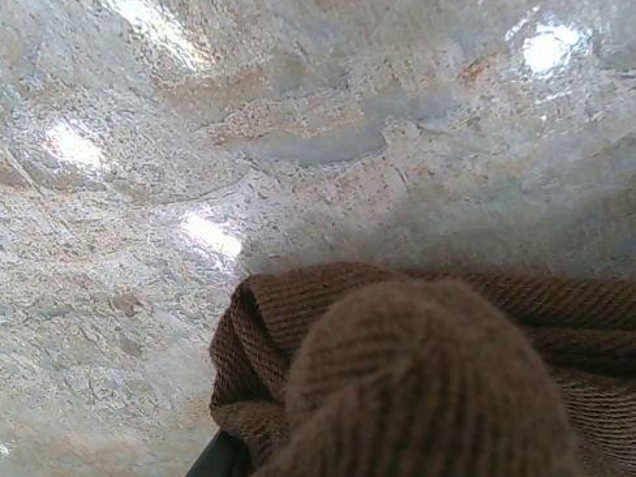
The 3D distance between point [545, 37] and point [452, 310] comes to 42 millimetres.
Between point [330, 114] and point [291, 150], the distance is 9 millimetres.
From where the picture was taken, point [327, 101] is about 82 millimetres away.
Point [452, 310] sits 66 millimetres from the camera.
Checking point [429, 458] against point [456, 101], the farther from the camera turns out to be point [456, 101].
The picture puts point [545, 37] at a depth of 76 millimetres.
Point [327, 101] and point [456, 101] are 20 millimetres apart.
